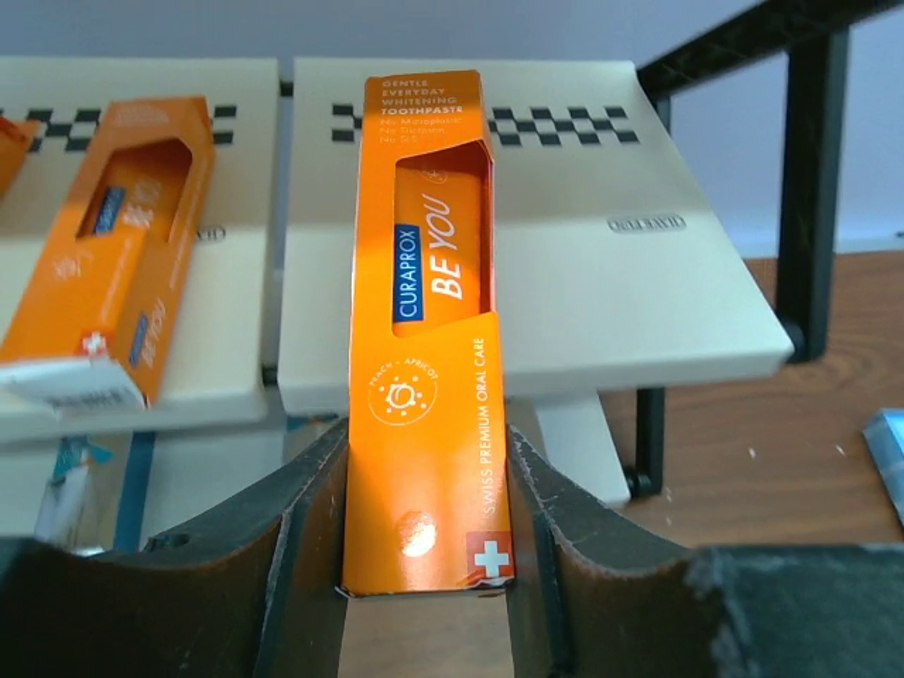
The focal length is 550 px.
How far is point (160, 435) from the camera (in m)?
0.410
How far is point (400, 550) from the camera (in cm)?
11.3
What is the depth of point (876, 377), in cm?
53.8
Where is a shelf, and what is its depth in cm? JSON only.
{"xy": [622, 283], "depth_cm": 26.5}
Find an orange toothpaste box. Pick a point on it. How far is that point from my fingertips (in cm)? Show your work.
Where the fingertips would meet: at (430, 434), depth ~ 14.8 cm
Orange toothpaste box: at (425, 341), depth ~ 13.7 cm
Ahead = object depth - fingertip depth = 13.7 - 14.8 = -1.1 cm
Right of the fingertips ~ -0.1 cm
Down from the fingertips ~ -2.5 cm
Straight-line distance = sqrt(ahead**2 + right**2 + down**2) = sqrt((-1.1)**2 + (-0.1)**2 + (-2.5)**2) = 2.7 cm
